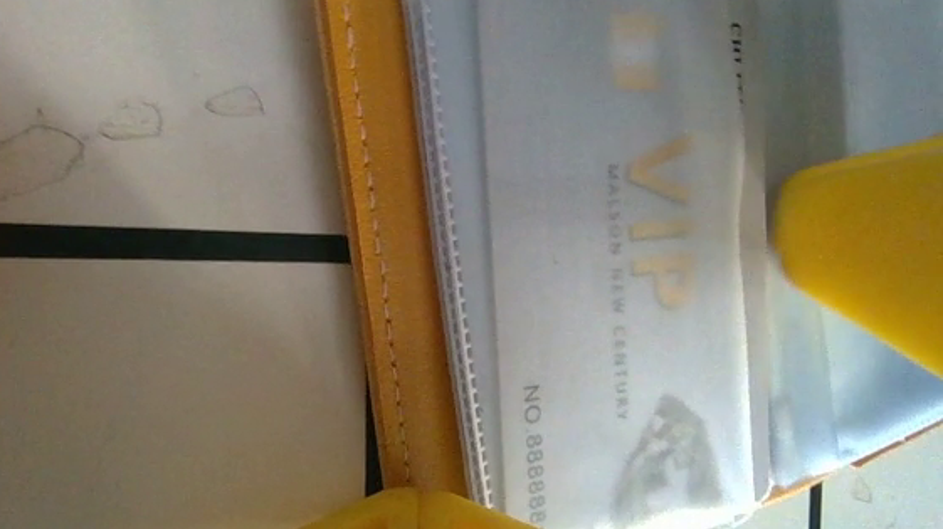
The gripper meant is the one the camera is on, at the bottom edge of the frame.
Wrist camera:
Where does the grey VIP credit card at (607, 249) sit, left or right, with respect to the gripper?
right

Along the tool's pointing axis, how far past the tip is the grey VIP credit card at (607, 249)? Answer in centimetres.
2.4

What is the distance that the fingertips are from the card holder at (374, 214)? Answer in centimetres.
4.4

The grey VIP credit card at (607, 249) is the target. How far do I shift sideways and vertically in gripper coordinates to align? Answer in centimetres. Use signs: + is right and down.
(2.9, -3.2)

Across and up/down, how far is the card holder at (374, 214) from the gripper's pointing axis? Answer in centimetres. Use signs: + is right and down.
(-0.5, -4.2)

